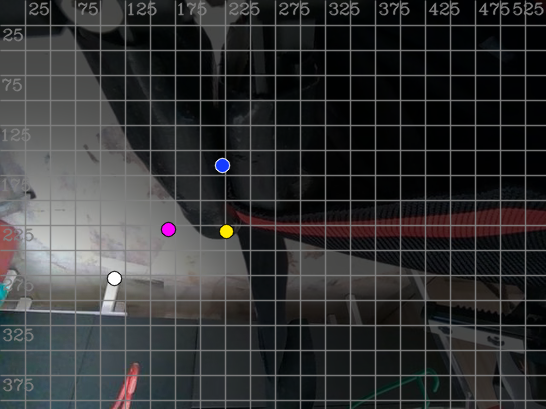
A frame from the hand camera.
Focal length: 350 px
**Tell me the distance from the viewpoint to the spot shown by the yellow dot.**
86 mm

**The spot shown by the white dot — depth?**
1343 mm

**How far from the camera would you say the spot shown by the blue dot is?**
67 mm

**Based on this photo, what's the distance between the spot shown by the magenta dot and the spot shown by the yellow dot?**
1155 mm

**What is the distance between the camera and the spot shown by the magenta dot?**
1189 mm

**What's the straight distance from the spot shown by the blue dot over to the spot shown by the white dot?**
1439 mm

